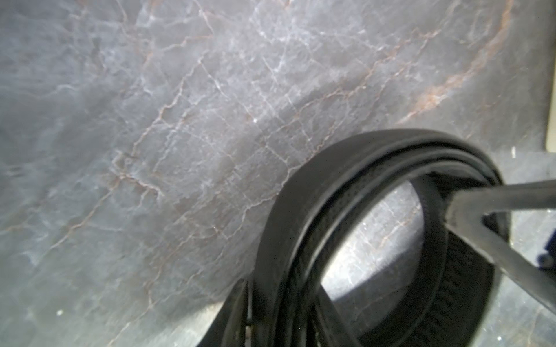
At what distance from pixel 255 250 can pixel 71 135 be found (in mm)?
85

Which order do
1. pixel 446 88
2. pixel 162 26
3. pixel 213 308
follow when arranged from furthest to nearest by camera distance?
1. pixel 446 88
2. pixel 213 308
3. pixel 162 26

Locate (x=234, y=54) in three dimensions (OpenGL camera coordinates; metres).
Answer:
(-0.017, 0.048, -0.082)

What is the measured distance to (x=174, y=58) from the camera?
0.076 meters

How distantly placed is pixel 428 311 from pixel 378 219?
0.249 ft

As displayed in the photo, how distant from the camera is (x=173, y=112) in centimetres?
7.9

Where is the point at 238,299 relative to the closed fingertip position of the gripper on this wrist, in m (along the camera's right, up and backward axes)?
(-0.015, 0.004, 0.018)

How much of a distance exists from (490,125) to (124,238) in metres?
0.221

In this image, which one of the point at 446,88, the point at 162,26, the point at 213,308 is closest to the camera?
the point at 162,26

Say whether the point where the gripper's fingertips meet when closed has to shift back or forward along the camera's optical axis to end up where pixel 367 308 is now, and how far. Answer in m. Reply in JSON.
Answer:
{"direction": "forward", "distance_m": 0.030}

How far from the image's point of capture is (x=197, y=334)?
0.096 metres

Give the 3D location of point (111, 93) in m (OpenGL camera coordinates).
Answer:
(-0.061, 0.029, -0.072)

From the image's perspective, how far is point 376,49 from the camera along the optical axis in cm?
10.0

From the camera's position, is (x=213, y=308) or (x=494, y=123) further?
(x=494, y=123)

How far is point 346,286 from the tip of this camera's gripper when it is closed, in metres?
0.049

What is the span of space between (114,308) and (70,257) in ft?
0.088

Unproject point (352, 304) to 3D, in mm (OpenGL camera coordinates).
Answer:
(48, -76, -121)

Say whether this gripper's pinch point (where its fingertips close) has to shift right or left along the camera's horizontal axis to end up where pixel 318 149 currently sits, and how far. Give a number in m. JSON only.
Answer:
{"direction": "right", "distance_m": 0.022}

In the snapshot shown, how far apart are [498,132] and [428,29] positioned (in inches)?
3.53

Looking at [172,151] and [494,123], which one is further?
[494,123]

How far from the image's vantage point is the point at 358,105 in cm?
10.1

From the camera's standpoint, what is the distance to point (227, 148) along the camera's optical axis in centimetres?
8.7

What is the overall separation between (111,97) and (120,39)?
20 mm

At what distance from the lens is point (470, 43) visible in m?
0.116

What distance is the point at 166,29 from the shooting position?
2.90 inches

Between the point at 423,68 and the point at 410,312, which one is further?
the point at 410,312

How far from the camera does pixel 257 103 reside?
8.7 cm
